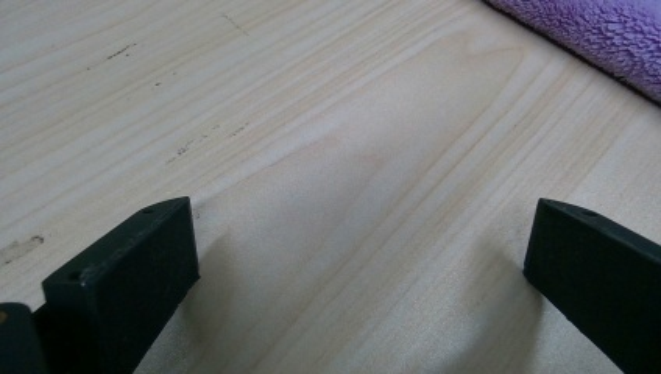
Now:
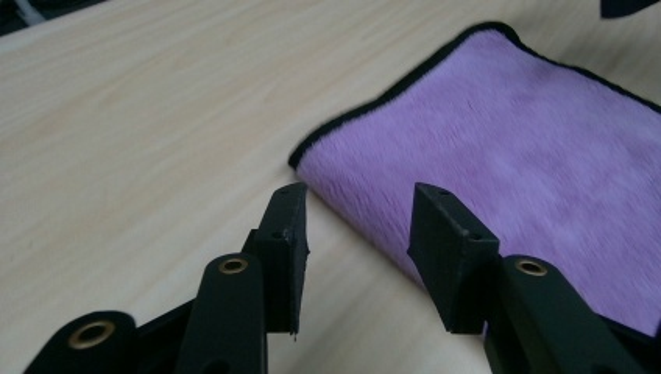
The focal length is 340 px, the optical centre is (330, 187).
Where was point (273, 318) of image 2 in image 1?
on the gripper
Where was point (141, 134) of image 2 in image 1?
out of view
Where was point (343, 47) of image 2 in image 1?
out of view
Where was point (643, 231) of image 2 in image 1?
out of view
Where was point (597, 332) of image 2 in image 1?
on the gripper
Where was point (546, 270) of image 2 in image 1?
on the gripper
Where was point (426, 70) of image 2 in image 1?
out of view
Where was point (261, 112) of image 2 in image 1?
out of view
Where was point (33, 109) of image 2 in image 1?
out of view
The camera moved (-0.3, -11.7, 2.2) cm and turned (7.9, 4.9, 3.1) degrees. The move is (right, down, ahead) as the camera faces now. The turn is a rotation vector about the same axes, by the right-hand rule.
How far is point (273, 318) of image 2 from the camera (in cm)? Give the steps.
Match in image 1: it moves with the camera, so can't triangulate
Estimated depth ~ 8.0 cm
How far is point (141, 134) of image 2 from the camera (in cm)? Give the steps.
Match in image 1: out of view, so can't triangulate
Estimated depth ~ 19.5 cm
